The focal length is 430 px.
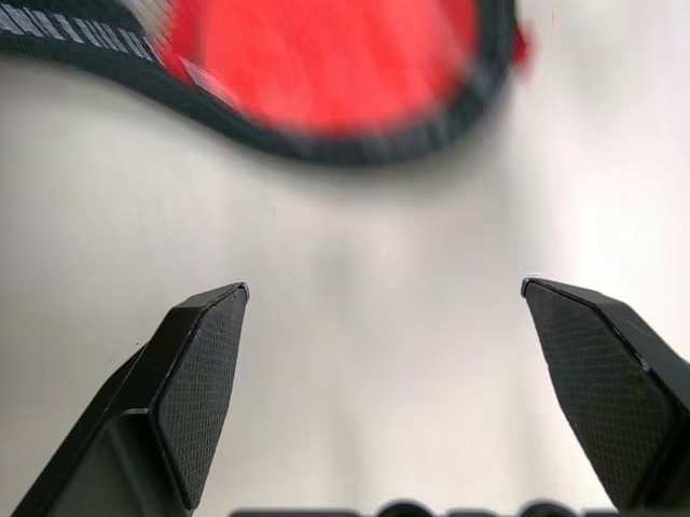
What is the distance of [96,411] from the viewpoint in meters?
0.06

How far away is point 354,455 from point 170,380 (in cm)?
13.8

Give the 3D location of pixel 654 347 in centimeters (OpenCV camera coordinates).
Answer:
(5.0, 1.4, 6.7)

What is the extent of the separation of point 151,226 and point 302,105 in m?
0.09

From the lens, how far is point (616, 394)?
6.9 cm

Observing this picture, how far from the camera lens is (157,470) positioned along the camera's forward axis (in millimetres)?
63

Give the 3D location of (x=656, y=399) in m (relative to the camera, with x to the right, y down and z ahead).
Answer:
(0.046, 0.020, 0.061)

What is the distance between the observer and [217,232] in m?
0.19

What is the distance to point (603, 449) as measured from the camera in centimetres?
7.3

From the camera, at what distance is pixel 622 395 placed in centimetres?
6.8

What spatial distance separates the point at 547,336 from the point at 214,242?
0.467ft

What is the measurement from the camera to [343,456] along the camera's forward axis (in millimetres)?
179

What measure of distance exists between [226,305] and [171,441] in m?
0.03

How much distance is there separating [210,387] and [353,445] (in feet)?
0.40

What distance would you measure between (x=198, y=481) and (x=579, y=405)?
71mm

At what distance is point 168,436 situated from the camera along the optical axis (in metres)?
0.06

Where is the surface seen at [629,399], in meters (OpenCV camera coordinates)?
(0.046, 0.022, 0.066)

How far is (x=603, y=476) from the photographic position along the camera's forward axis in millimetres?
73
